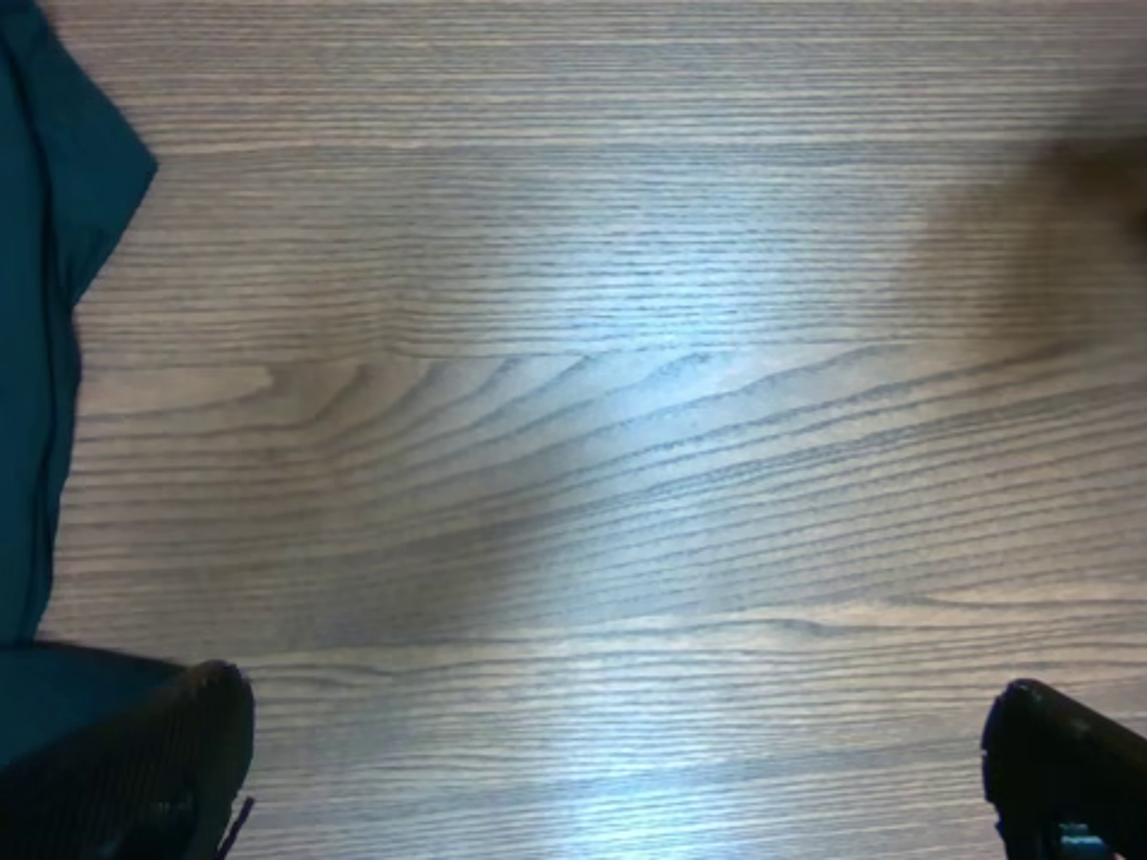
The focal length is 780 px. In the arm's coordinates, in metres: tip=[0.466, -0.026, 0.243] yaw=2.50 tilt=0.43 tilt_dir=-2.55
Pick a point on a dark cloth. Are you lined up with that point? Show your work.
Dark cloth: at (3, 156)
Spot straight below the gripper: (536, 480)
Gap right in the picture ~ -0.196 m
Gap up in the picture ~ 0.124 m
Picture right, in the arm's axes = (cos(yaw), sin(yaw)) = (cos(2.50), sin(2.50)) = (-0.801, 0.598)
Picture up, in the arm's axes = (-sin(yaw), cos(yaw)) = (-0.598, -0.801)
Move = gap right * picture right + gap up * picture up = -0.196 * (-0.801, 0.598) + 0.124 * (-0.598, -0.801) = (0.083, -0.217) m
Goal = tip + move = (0.466, -0.026) + (0.083, -0.217) = (0.549, -0.243) m
Distance to move = sqrt(0.083**2 + (-0.217)**2) = 0.232 m
Lined up (within 0.02 m)? 0.232 >= 0.02, so no
